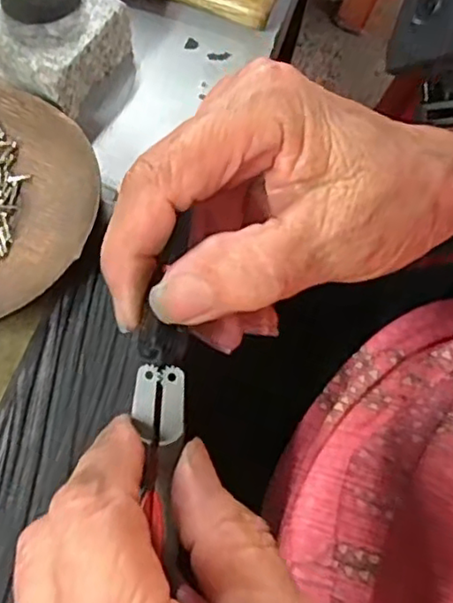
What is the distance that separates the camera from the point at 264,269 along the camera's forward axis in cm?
16.0

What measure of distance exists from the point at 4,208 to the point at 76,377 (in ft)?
0.259

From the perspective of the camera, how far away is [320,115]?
170 millimetres

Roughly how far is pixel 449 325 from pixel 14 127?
0.259m

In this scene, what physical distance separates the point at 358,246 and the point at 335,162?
2.4cm

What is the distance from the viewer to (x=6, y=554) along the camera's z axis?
0.204m

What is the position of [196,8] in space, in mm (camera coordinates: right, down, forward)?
(-16, -154, 310)

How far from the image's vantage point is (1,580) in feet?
0.660

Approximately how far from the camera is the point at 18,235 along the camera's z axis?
243 millimetres

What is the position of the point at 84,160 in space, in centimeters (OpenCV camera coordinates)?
(-6.0, -6.0, 25.0)

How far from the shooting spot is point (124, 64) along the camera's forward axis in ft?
0.979

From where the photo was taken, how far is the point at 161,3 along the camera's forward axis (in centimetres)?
31.1

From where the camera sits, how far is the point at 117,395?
0.719 feet

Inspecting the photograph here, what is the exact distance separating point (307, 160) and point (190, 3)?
184mm

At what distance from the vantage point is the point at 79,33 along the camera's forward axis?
263 millimetres

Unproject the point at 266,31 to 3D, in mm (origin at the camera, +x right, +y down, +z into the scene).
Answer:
(19, -140, 312)
